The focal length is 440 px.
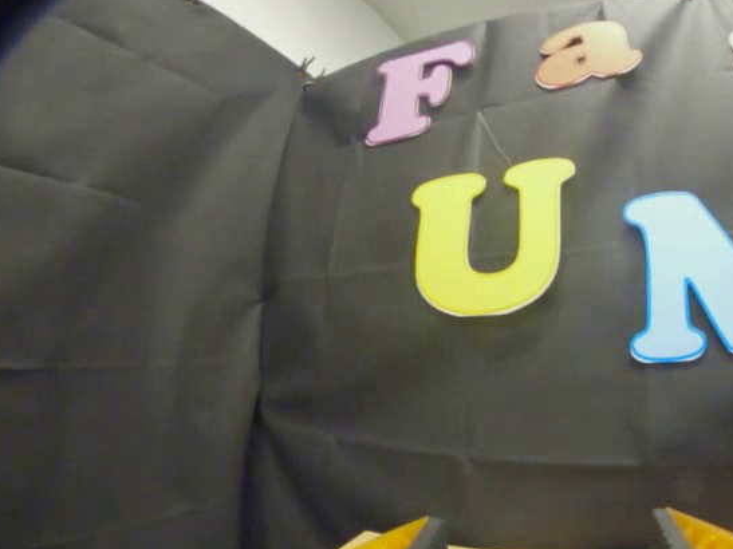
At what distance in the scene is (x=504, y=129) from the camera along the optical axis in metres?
0.94

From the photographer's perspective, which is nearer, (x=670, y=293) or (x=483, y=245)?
(x=670, y=293)

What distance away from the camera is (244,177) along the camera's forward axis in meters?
1.38

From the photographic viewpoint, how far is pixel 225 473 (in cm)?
101.2

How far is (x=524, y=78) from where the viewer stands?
3.229 ft

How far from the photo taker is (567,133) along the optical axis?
821 mm

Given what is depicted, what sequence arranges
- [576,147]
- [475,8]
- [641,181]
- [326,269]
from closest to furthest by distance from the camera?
[641,181], [576,147], [326,269], [475,8]

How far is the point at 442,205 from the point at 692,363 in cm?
64.3

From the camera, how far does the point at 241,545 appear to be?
941 mm

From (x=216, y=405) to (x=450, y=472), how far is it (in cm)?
68.4

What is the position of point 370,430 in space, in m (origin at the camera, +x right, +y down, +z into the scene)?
(-0.010, 0.366, 0.859)

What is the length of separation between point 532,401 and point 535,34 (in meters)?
1.17

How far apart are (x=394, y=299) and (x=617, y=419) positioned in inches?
21.18

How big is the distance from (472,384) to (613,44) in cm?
103.6

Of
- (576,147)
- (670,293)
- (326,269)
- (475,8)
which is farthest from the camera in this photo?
(475,8)

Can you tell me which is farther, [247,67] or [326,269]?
[247,67]

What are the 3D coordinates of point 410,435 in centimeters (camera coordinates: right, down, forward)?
(7.0, 35.5, 78.9)

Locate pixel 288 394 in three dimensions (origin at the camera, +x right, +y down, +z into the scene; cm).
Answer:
(-21.9, 33.3, 106.8)

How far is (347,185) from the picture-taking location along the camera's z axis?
3.964 ft

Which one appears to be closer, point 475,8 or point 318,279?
point 318,279

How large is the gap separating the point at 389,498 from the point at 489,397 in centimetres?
34.4

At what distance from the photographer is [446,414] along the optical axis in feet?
2.46

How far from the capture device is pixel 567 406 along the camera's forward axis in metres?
0.61
